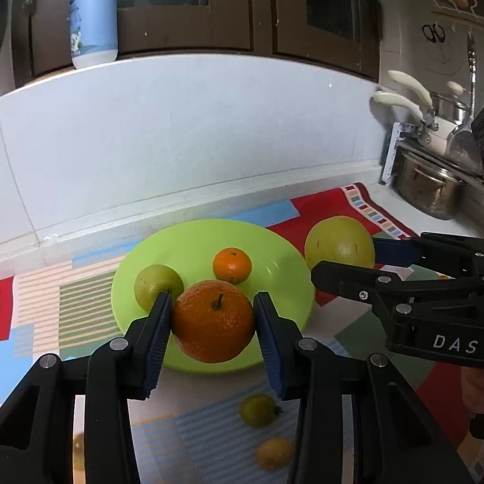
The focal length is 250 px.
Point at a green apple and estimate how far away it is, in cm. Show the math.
Pixel: (154, 278)
Edge pixels: (134, 295), (178, 275)
Size in pixels = sqrt((178 - 134)^2 + (295 - 275)^2) = 48 px
Physical size: about 4.6 cm
Depth = focal length * physical size / size in pixels = 250 * 4.6 / 48 = 24.0 cm
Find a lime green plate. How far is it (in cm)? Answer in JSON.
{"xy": [187, 247], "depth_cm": 31.3}
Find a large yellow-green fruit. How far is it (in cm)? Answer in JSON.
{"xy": [339, 238], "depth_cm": 13.0}
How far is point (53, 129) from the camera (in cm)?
22.0
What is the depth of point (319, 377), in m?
0.06
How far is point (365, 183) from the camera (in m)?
0.48
